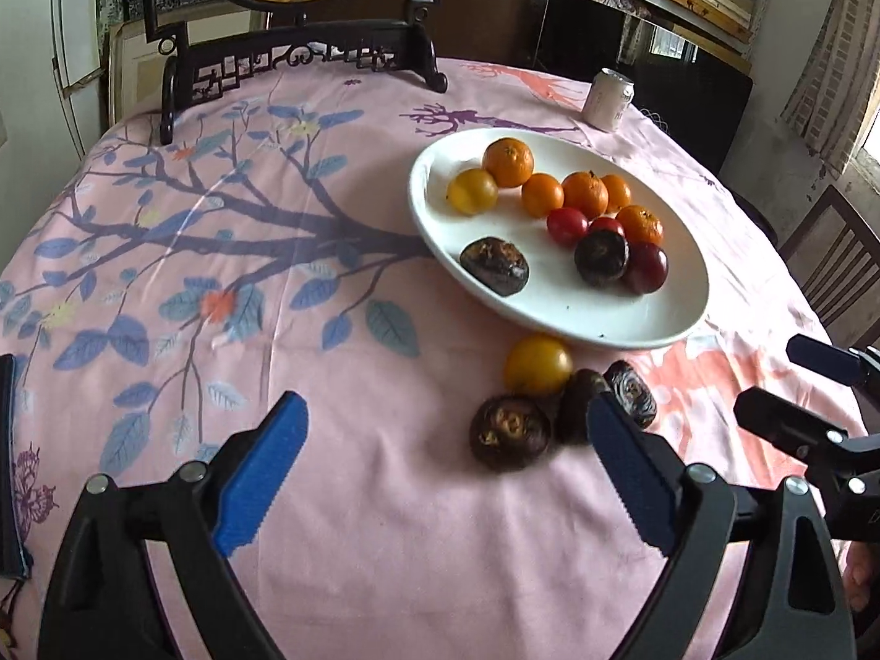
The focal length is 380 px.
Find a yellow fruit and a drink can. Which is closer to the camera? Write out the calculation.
Yellow fruit: pixel (537, 363), depth ≈ 18.5 cm
Drink can: pixel (610, 98), depth ≈ 46.8 cm
Depths: 18.5 < 46.8
Closer: yellow fruit
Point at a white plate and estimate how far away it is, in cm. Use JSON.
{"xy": [569, 299], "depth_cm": 25.1}
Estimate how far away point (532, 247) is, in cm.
27.9
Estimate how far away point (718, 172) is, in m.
1.311
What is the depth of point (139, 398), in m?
0.155
